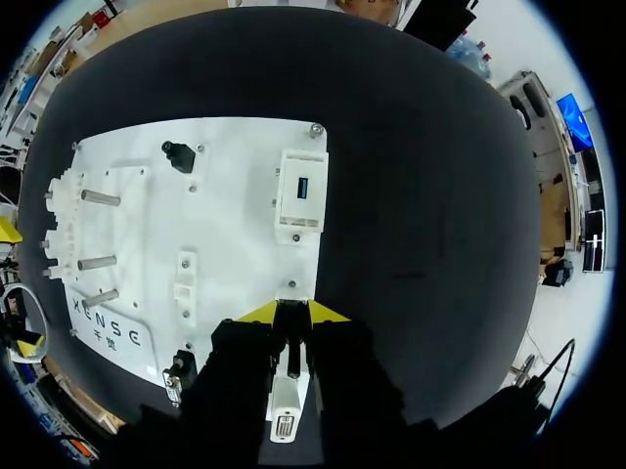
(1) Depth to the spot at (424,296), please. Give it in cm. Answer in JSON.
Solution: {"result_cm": 15.1}
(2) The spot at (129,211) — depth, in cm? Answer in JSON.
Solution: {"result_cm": 12.4}
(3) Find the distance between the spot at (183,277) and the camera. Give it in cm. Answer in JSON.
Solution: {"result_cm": 12.9}
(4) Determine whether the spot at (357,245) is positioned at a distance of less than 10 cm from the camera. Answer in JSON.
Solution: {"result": false}
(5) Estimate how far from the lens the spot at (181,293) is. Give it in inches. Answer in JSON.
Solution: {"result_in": 5.1}
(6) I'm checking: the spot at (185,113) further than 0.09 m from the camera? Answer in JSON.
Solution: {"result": true}
